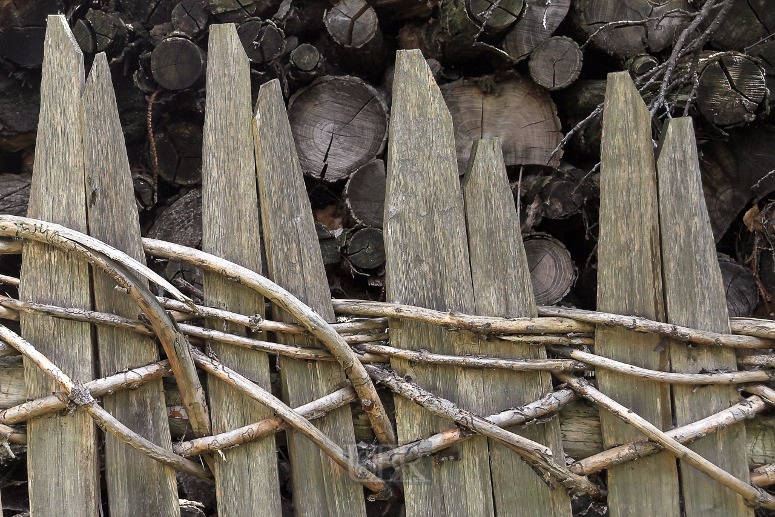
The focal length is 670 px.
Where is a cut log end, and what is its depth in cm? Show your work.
Position in the image: (337, 126)
Edge pixels: (318, 177), (355, 77)
Apparent size = √((355 - 318)² + (177 - 77)²) = 107 px
True size ≈ 19.7 cm
Depth = focal length · true size / apparent size = 670 · 19.7 / 107 = 123.4 cm
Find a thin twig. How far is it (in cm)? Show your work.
Position in the image: (489, 430)
Edge pixels: (366, 365), (603, 495)
Apparent size = √((603 - 366)² + (495 - 365)²) = 270 px
True size ≈ 35.3 cm
Depth = focal length · true size / apparent size = 670 · 35.3 / 270 = 87.6 cm
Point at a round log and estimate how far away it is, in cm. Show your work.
Position in the image: (504, 119)
Edge pixels: (444, 99), (562, 137)
Apparent size = √((562 - 444)² + (137 - 99)²) = 124 px
True size ≈ 23.1 cm
Depth = focal length · true size / apparent size = 670 · 23.1 / 124 = 124.8 cm
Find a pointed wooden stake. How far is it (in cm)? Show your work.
Position in the image: (69, 279)
Edge pixels: (58, 14), (62, 516)
Apparent size = √((62 - 58)² + (516 - 14)²) = 502 px
True size ≈ 66.1 cm
Depth = focal length · true size / apparent size = 670 · 66.1 / 502 = 88.2 cm
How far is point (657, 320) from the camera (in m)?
0.924
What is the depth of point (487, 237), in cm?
92.9
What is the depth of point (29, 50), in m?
1.175
